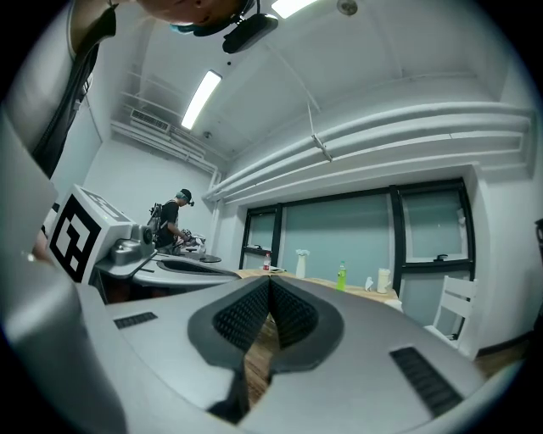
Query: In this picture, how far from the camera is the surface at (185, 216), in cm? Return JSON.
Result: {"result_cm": 254.9}
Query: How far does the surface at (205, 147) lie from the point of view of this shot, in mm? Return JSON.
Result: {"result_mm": 2792}
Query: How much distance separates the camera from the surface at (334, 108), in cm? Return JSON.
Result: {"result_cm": 148.2}
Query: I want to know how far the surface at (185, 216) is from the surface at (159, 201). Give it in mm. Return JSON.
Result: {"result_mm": 669}
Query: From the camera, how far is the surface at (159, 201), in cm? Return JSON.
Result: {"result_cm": 215.1}
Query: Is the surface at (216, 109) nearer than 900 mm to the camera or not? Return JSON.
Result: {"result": false}
